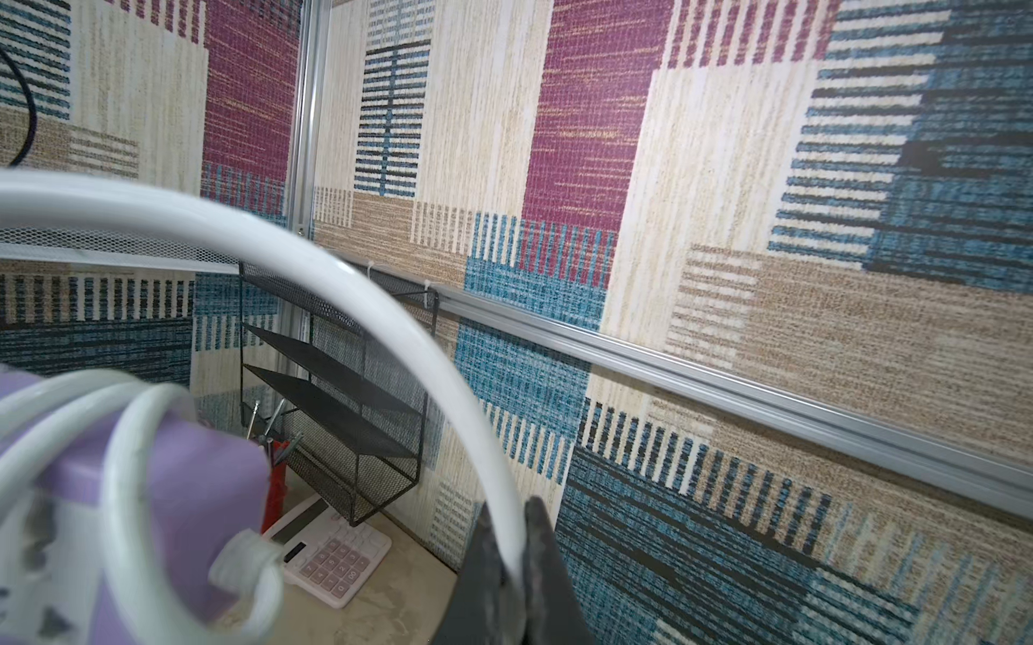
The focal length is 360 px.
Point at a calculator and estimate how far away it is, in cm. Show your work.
Pixel: (335, 554)
Edges: (276, 523), (368, 577)
Size in the image = √((368 − 276)² + (577 − 523)²) = 107 px
Actual size ≈ 15.0 cm
Depth = focal length × actual size ÷ size in the image = 360 × 15.0 ÷ 107 = 50.5 cm
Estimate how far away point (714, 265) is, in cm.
37.1
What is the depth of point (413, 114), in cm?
56.6
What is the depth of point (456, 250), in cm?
54.7
